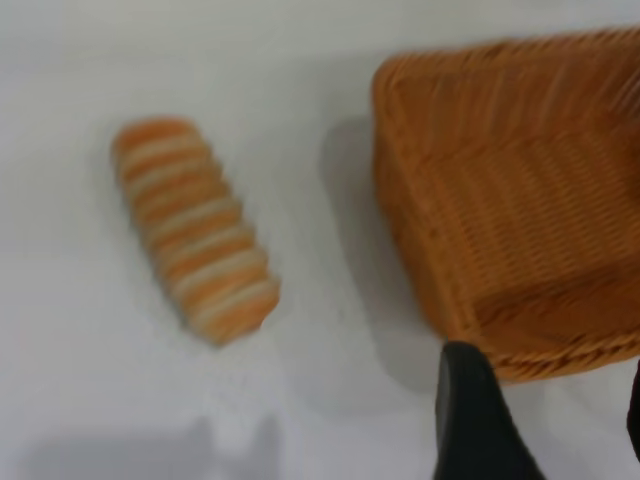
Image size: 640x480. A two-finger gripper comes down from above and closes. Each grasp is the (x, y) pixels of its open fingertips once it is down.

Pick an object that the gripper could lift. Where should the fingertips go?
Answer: [[127, 258], [255, 211]]

